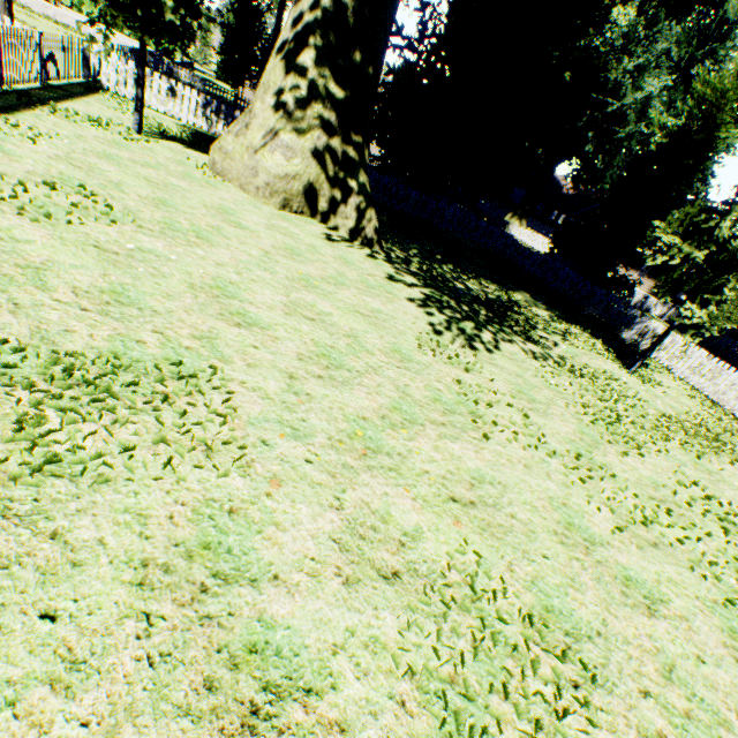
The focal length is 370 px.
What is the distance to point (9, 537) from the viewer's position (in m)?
2.16

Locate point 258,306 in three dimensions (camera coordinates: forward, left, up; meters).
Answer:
(5.56, 1.66, 0.95)

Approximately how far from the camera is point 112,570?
2.24 m

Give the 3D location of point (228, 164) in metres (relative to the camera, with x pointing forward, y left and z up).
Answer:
(10.37, 3.94, 5.75)

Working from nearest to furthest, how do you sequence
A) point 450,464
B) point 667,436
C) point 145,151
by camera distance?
point 450,464 → point 667,436 → point 145,151

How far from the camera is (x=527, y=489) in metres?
4.60

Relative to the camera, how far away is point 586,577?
12.5 feet

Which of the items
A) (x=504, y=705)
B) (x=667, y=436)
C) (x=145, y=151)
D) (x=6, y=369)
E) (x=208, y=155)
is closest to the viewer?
(x=504, y=705)

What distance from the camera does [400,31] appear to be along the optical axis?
19.4 metres

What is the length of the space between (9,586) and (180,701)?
111 centimetres

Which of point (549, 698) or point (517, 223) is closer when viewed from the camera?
point (549, 698)

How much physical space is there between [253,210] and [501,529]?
29.8ft

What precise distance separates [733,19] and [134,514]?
2191 inches

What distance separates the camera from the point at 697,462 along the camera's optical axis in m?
7.80

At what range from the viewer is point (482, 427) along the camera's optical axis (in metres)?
5.37

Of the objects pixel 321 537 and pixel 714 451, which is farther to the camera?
pixel 714 451

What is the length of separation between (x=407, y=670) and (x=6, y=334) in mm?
4260

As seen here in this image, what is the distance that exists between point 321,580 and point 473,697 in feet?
4.13

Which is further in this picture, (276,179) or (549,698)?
(276,179)

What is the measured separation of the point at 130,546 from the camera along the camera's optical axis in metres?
2.38

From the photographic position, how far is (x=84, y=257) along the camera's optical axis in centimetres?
474

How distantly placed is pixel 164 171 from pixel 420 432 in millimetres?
9118

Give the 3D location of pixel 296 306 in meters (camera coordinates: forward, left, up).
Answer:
(6.08, 1.19, 1.04)
